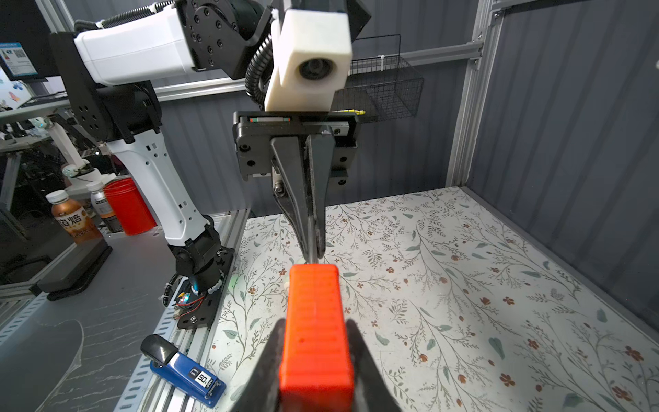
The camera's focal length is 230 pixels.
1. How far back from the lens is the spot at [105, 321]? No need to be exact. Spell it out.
forty-nine centimetres
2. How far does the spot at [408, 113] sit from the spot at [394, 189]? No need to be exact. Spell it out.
twenty-five centimetres
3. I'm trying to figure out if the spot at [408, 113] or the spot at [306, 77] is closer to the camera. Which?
the spot at [306, 77]
